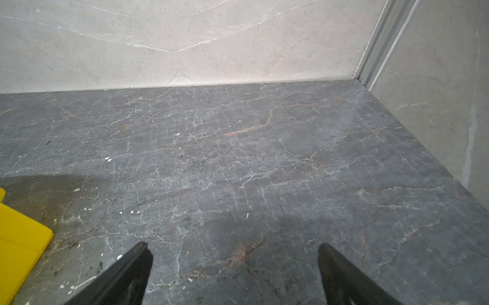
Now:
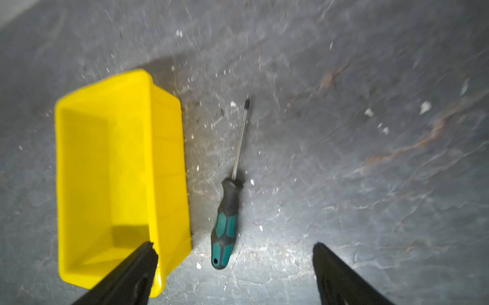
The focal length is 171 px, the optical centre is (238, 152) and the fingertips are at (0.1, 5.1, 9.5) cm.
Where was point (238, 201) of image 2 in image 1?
out of view
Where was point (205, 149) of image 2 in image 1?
out of view
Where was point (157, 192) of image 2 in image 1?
out of view
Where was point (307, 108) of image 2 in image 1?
[211, 293]
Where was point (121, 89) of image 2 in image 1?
out of view
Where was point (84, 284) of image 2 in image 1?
out of view
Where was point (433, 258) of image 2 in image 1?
out of view
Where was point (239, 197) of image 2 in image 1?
out of view
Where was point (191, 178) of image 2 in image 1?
out of view
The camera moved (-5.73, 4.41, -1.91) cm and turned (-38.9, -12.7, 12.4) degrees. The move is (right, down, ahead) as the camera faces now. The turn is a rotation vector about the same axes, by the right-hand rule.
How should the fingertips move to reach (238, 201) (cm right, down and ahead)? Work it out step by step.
Match in image 1: out of view, so can't triangulate
Depth ≈ 23.8 cm
Right of the camera ≈ 0.0 cm
Down from the camera ≈ 6.3 cm
From the fingertips = (right, down, depth) - fingertips = (0.0, 6.3, 23.8) - (0.1, 5.1, 9.5) = (-0.1, 1.2, 14.3) cm
Is that point where the fingertips would close? no
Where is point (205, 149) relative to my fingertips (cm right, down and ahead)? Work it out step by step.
Match in image 1: out of view, so can't triangulate
Depth ≈ 25.7 cm
Right of the camera = (x - centre x) · depth / focal length = (205 - 238) · 25.7 / 171 = -5.0 cm
Down from the camera = (y - centre y) · depth / focal length = (149 - 152) · 25.7 / 171 = -0.5 cm
From the fingertips = (right, down, depth) - fingertips = (-5.0, -0.5, 25.7) - (0.1, 5.1, 9.5) = (-5.1, -5.6, 16.2) cm
Is that point where the fingertips would close? no
